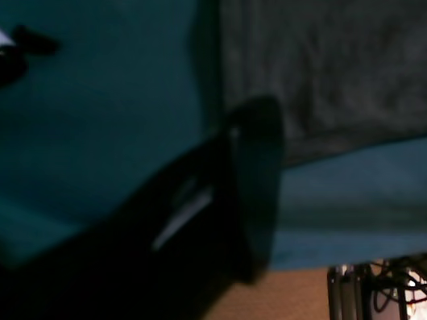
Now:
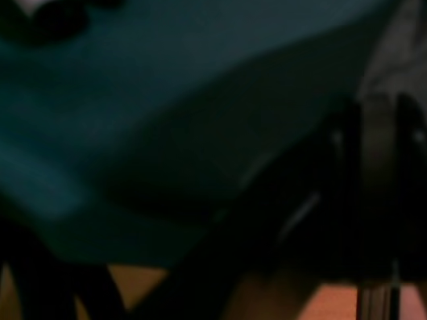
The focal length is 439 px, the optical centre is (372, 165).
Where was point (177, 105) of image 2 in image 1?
[110, 127]
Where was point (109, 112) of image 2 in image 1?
[50, 140]
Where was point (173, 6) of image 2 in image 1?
[101, 47]
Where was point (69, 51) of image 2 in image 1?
[12, 93]
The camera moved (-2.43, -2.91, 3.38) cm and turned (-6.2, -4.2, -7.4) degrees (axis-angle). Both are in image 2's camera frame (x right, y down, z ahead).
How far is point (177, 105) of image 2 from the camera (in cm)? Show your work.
Same point in image 1: (110, 127)
Lens distortion: small
Without the rotation = (110, 127) rotated by (6.2, 4.2, 7.4) degrees = (157, 50)
Disparity in y = 50 - 105 = -55 px
Pixels from centre = 50 - 165 = -115 px
Depth = (focal length * move down - pixels from centre * move ahead) / disparity = (439 * (-2.91) - (-115) * 3.38) / (-55) = (-1277.49 - (-388.7)) / (-55) = -888.79 / (-55) = 16.2 cm
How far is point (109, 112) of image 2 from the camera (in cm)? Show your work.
Same point in image 1: (50, 140)
Lens distortion: small
Without the rotation = (50, 140) rotated by (6.2, 4.2, 7.4) degrees = (101, 56)
Disparity in y = 56 - 112 = -56 px
Pixels from centre = 56 - 165 = -109 px
Depth = (focal length * move down - pixels from centre * move ahead) / disparity = (439 * (-2.91) - (-109) * 3.38) / (-56) = (-1277.49 - (-368.42)) / (-56) = -909.07 / (-56) = 16.2 cm
